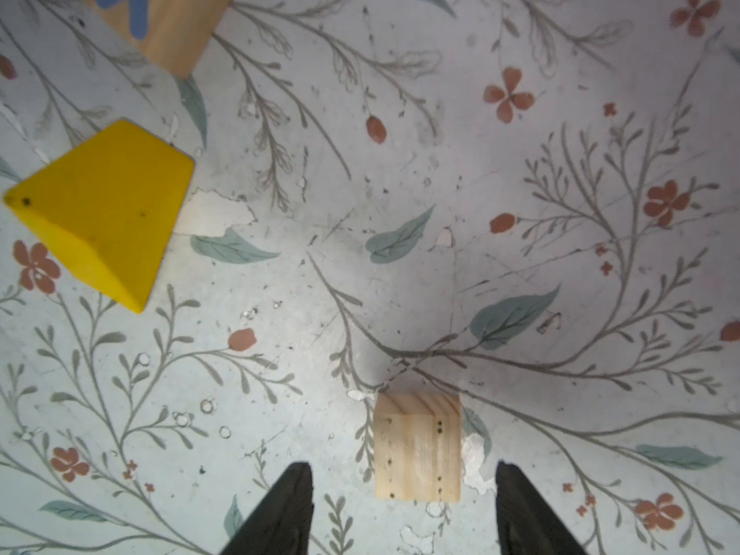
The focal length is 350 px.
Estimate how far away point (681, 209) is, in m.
0.11
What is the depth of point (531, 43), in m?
0.10
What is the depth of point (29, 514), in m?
0.15
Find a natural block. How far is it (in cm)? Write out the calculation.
Position in the image: (415, 420)
Endpoints: (374, 447), (461, 447)
Apparent size = 461 - 374 = 87 px
Actual size ~ 2.9 cm
Distance = focal length * actual size / apparent size = 350 * 2.9 / 87 = 11.7 cm
